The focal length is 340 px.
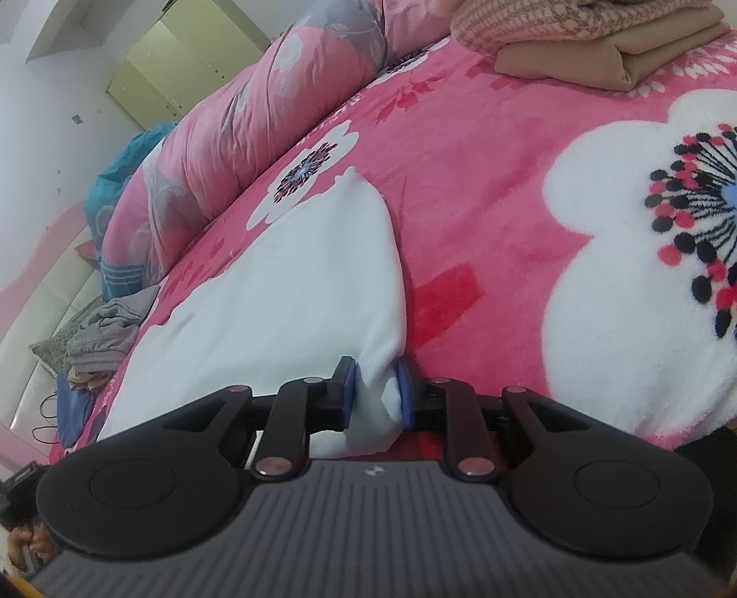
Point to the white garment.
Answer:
[286,285]

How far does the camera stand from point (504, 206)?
0.19m

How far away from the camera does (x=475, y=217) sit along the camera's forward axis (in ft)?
0.65

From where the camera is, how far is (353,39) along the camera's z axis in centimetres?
63.9

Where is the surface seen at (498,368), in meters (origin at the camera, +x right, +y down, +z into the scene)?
(0.048, 0.033, 0.124)

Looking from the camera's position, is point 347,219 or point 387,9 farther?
point 387,9

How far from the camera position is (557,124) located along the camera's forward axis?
20.4cm

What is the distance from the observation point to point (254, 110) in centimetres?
67.3

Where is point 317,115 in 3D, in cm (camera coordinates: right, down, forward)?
(-12.8, -38.7, 71.8)

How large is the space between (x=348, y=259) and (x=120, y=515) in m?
0.17

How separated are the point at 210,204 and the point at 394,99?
1.671ft

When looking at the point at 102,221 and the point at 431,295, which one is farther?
the point at 102,221

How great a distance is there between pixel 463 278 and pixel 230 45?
2.40 m

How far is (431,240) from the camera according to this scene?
8.25 inches

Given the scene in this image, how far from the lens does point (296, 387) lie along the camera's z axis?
0.09m

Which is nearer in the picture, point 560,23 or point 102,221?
point 560,23

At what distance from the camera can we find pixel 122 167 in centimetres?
92.5

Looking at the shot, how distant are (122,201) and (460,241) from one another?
95.8cm
